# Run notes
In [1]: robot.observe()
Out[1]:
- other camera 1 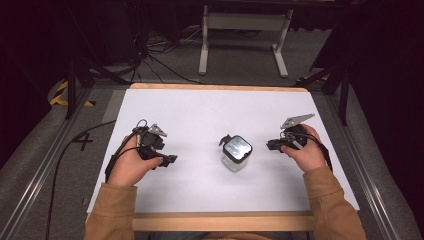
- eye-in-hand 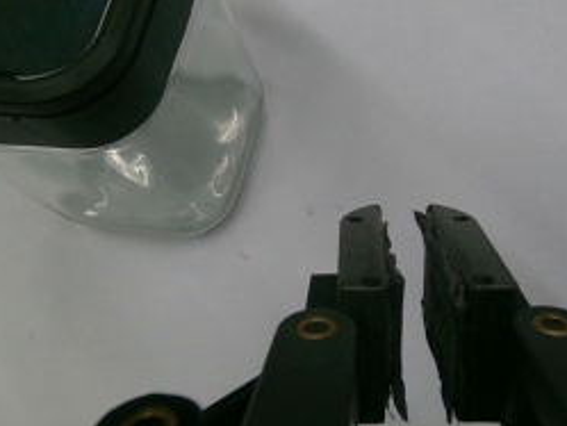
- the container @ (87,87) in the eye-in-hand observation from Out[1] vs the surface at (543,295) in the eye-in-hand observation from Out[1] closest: the container @ (87,87) in the eye-in-hand observation from Out[1]
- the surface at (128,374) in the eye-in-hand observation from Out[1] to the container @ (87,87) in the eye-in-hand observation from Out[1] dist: 0.098 metres
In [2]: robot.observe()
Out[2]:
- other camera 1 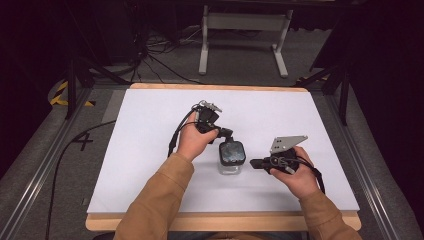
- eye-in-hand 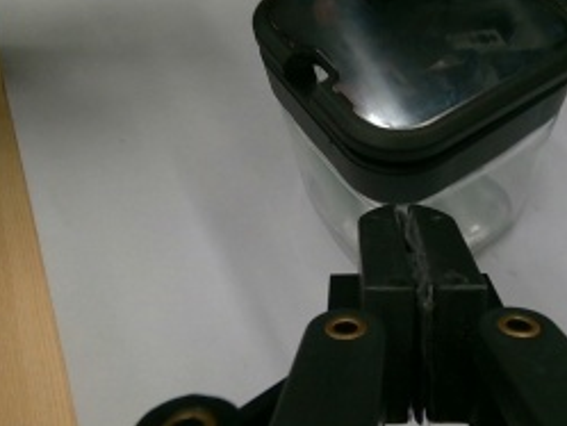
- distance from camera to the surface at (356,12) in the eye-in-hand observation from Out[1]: 0.208 metres
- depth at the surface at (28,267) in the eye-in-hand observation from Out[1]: 0.196 metres
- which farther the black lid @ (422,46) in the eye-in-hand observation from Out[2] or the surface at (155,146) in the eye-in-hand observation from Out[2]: the surface at (155,146) in the eye-in-hand observation from Out[2]
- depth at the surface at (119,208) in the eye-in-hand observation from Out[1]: 0.188 metres
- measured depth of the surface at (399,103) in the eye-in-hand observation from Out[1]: 0.188 metres
